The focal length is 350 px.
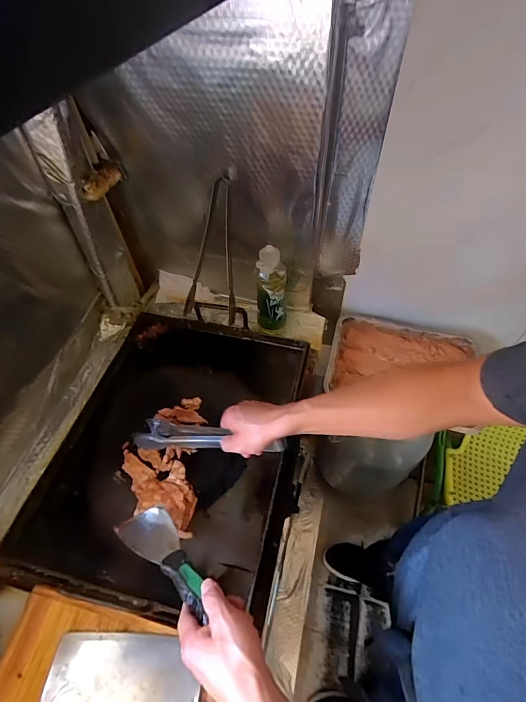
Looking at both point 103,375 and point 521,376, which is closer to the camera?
point 521,376

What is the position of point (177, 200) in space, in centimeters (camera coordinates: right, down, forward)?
(-18.2, -32.7, 73.0)

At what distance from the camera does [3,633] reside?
55.9 centimetres

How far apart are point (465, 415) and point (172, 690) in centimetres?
50.6

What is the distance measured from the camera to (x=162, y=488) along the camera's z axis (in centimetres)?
63.9

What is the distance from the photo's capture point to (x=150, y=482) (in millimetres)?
650

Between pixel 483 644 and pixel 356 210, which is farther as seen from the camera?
pixel 356 210

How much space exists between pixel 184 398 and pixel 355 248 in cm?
50.5

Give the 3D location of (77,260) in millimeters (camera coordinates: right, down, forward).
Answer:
(-395, -199, 745)

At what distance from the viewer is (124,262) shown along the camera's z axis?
83.6cm

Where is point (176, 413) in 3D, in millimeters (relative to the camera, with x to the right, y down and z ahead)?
(-172, 118, 725)

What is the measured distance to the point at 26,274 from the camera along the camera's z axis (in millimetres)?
626

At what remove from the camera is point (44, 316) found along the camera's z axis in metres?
0.689

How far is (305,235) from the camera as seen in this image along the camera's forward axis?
27.68 inches

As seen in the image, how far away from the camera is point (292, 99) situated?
504mm

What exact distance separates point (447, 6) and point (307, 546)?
1430 mm

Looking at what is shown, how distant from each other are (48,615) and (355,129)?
90.4 centimetres

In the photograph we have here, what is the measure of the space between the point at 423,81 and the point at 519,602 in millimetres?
635

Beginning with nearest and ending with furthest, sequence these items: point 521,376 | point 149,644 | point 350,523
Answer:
point 521,376
point 149,644
point 350,523

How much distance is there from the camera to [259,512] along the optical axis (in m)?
0.626

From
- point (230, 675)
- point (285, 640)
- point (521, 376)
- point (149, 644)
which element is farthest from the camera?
point (285, 640)

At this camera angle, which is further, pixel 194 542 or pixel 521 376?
pixel 194 542

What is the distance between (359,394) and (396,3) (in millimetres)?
552
